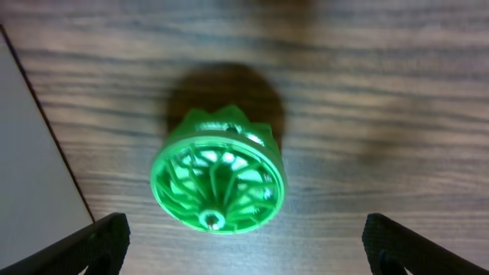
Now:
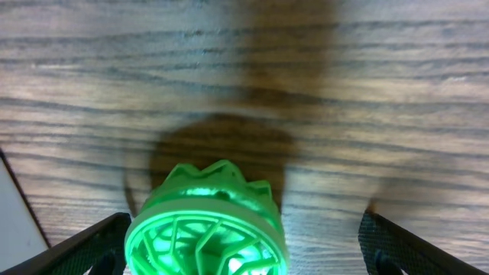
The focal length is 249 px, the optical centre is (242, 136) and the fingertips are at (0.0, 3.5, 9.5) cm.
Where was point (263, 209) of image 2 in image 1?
[266, 143]
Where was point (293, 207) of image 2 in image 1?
[292, 149]
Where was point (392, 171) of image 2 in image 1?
[378, 114]
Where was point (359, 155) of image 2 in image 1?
[349, 99]
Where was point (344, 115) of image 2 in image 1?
[335, 62]
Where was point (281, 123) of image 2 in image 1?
[280, 70]
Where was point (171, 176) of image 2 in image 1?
[185, 120]
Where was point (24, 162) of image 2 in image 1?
[57, 111]
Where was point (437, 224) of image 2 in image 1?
[416, 164]
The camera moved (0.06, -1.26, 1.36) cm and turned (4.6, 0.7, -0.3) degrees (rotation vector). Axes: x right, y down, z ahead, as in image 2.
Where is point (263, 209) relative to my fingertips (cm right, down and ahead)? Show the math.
Same point in image 1: (266, 143)
Lens distortion: small
With the camera's turn undone = (266, 143) rotated by (-4.6, -0.7, 0.3) degrees = (263, 163)
Parallax in y = 163 − 209 = -46 px
Pixels from centre = 163 − 136 = 27 px
Depth = (focal length × move down − pixels from centre × move ahead) ÷ parallax = (249 × (-1.26) − 27 × 1.36) ÷ (-46) = (-313.74 − 36.72) ÷ (-46) = -350.46 ÷ (-46) = 7.6 cm
Right of the camera = (x − centre x) × depth ÷ focal length = (263 − 242) × 7.6 ÷ 249 = 0.6 cm
Down from the camera = (y − centre y) × depth ÷ focal length = (209 − 136) × 7.6 ÷ 249 = 2.2 cm
Offset = (right, down, depth) − fingertips = (0.6, 2.2, 7.6) − (0.0, 3.5, 9.5) = (0.6, -1.3, -1.9) cm
Between the fingers? no
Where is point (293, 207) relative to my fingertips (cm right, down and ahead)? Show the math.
Same point in image 1: (292, 149)
Lens distortion: small
With the camera's turn undone = (292, 149) rotated by (-4.6, -0.7, 0.3) degrees = (289, 169)
Parallax in y = 169 − 207 = -38 px
Pixels from centre = 169 − 136 = 33 px
Depth = (focal length × move down − pixels from centre × move ahead) ÷ parallax = (249 × (-1.26) − 33 × 1.36) ÷ (-38) = (-313.74 − 44.88) ÷ (-38) = -358.62 ÷ (-38) = 9.4 cm
Right of the camera = (x − centre x) × depth ÷ focal length = (293 − 242) × 9.4 ÷ 249 = 1.9 cm
Down from the camera = (y − centre y) × depth ÷ focal length = (207 − 136) × 9.4 ÷ 249 = 2.7 cm
Offset = (right, down, depth) − fingertips = (1.9, 2.7, 9.4) − (0.0, 3.5, 9.5) = (1.9, -0.8, -0.1) cm
Between the fingers? yes
